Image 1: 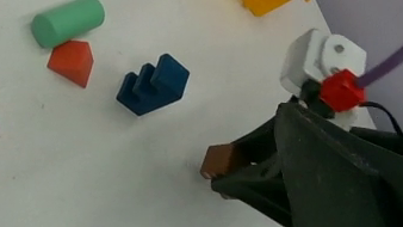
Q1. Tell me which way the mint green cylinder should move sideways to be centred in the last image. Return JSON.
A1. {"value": "right"}

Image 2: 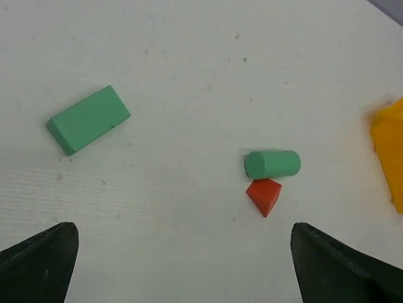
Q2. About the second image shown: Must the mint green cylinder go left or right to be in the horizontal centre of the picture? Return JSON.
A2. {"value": "left"}

